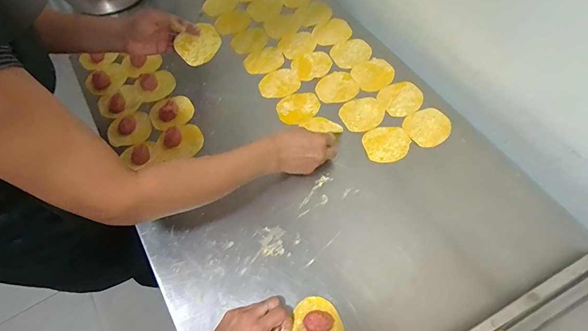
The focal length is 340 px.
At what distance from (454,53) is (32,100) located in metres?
0.68

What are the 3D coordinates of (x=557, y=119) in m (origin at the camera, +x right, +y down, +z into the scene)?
(0.411, -0.072, 0.563)

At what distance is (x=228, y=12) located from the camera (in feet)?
2.60

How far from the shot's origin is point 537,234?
53.0cm

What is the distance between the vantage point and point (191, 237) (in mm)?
542

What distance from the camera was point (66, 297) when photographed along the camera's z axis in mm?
1285

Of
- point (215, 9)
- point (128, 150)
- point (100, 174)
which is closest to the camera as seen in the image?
point (100, 174)

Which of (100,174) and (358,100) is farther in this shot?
(358,100)

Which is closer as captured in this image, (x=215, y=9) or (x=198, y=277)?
(x=198, y=277)

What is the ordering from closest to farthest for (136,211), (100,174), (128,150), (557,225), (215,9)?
(100,174) < (136,211) < (557,225) < (128,150) < (215,9)

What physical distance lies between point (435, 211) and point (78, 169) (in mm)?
503

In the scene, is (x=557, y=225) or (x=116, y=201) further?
(x=557, y=225)

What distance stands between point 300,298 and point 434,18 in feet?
1.93

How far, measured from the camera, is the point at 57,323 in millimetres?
1306

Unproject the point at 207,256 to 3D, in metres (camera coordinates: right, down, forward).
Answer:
(-0.138, 0.145, 0.527)

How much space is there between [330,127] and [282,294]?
309mm

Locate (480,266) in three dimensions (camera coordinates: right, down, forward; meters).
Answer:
(0.275, 0.150, 0.514)

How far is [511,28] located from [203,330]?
69.7 centimetres

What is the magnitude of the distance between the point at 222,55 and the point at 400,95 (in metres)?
0.37

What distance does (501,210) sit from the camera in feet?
1.81

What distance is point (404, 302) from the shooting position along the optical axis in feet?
1.62

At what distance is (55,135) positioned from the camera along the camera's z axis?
314 millimetres

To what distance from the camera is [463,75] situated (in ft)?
2.21
